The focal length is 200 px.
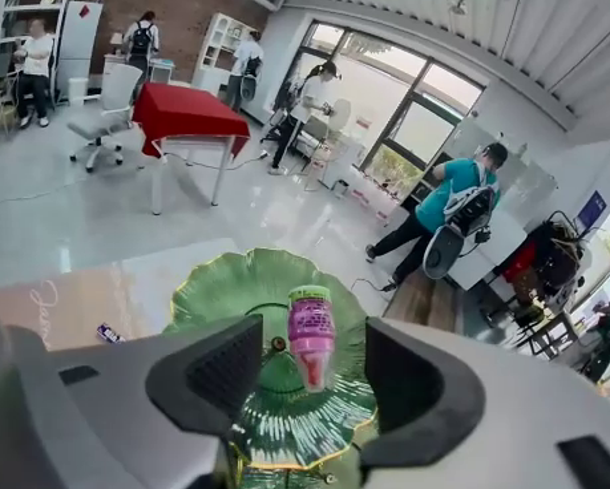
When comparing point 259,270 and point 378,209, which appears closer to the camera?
point 259,270

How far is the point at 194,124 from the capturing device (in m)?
1.013

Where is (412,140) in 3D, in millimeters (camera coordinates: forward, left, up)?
(2638, -1673, 1597)

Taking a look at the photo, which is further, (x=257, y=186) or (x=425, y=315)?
(x=257, y=186)

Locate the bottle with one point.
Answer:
(308, 339)

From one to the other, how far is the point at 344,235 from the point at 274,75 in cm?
370.1

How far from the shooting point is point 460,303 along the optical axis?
194.0cm

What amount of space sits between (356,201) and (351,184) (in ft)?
0.935

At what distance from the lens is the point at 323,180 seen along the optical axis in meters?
3.077

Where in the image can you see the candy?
(110, 334)

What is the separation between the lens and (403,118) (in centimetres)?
259.1

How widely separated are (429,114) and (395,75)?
2.853ft

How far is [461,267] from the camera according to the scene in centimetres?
208.2

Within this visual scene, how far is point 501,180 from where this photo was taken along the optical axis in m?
1.569

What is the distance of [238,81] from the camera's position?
2.806m

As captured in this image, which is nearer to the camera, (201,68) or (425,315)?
(425,315)

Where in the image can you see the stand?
[206, 287]

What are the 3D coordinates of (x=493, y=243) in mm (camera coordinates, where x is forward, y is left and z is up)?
(1752, -2102, -46)

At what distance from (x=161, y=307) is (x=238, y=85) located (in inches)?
155.69

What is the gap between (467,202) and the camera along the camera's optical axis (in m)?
1.263
